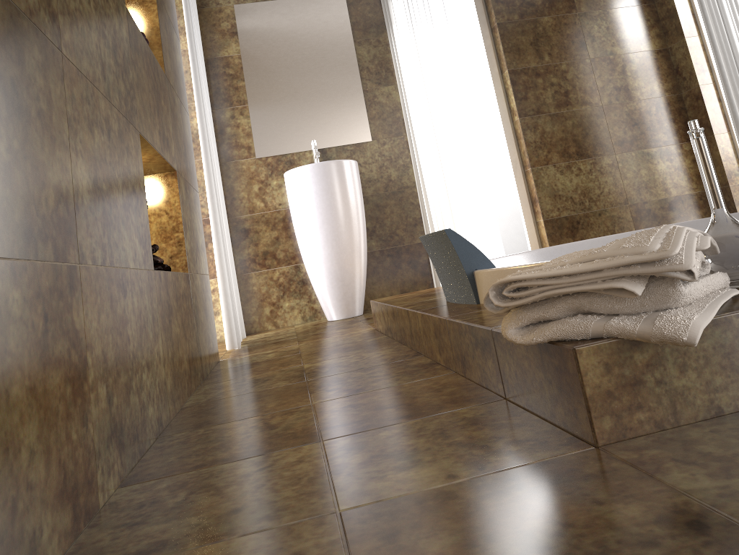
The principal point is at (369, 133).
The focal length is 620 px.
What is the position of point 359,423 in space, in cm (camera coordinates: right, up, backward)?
(-2, -53, -114)

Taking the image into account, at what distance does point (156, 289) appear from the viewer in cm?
154

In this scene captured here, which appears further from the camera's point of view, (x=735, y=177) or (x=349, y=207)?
(x=735, y=177)

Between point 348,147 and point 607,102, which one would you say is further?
point 607,102

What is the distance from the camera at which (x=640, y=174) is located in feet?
14.3

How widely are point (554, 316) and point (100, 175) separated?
2.79 feet

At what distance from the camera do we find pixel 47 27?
100 centimetres

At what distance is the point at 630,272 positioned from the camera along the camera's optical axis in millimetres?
817

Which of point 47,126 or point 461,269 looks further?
point 461,269

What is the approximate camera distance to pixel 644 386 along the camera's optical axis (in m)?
0.82

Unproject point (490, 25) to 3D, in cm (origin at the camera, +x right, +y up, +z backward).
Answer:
(89, 80, -460)

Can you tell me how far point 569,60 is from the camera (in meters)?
4.49

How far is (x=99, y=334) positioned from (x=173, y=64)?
65.4 inches

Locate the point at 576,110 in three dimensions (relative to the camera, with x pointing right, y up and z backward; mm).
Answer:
(1462, 162, -4409)

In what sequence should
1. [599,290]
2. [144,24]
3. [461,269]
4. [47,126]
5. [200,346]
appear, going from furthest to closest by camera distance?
[144,24], [200,346], [461,269], [47,126], [599,290]

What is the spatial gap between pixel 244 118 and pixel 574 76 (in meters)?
2.34

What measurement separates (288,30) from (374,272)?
171 centimetres

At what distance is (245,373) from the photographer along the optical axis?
206 centimetres

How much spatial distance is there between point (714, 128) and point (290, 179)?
115 inches

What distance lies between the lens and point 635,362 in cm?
82

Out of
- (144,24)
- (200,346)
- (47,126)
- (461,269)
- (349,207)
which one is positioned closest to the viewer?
(47,126)

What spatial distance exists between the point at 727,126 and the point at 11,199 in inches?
181

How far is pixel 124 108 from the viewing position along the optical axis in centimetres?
149
